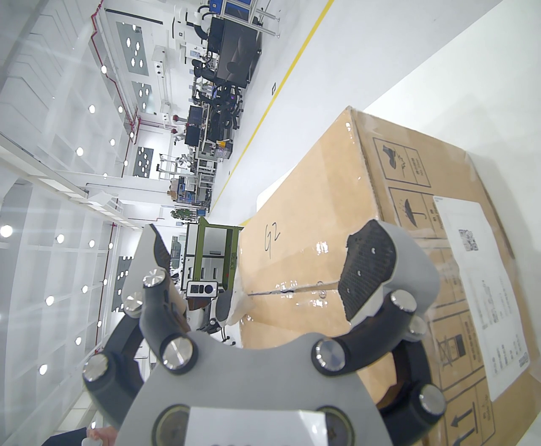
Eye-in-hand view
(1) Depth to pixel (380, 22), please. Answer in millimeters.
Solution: approximately 1030 mm
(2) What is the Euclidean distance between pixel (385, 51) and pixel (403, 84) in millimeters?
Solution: approximately 1109 mm
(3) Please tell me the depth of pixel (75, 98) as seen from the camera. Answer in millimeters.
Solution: approximately 4078 mm
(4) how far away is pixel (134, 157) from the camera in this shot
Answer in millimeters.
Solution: approximately 5638 mm
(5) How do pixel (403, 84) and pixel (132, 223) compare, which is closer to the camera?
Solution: pixel (403, 84)
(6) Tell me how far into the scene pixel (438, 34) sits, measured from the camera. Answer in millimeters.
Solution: approximately 733 mm
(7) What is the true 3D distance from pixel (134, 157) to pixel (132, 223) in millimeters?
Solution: approximately 1994 mm
